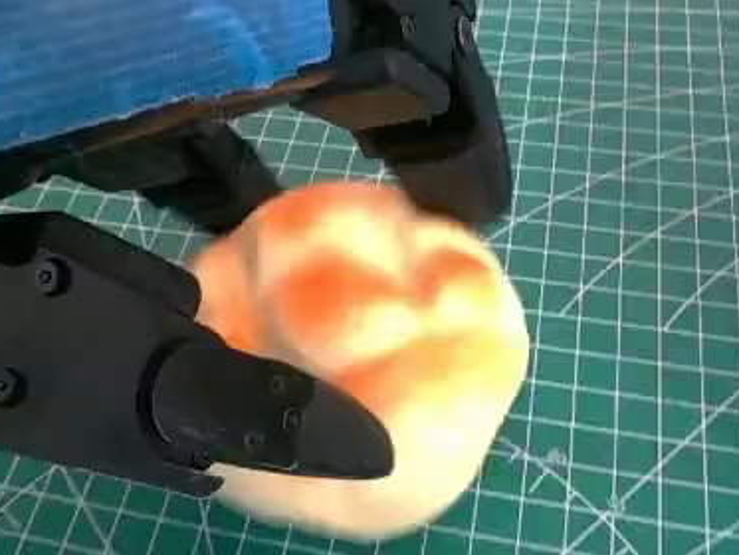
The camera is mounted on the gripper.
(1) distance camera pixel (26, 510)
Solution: Looks like 173 mm.
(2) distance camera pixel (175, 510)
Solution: Looks like 171 mm.
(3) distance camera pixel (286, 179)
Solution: Looks like 231 mm.
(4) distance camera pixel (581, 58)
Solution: Looks like 256 mm.
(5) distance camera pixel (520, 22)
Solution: Looks like 268 mm.
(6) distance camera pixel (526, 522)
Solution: Looks like 168 mm.
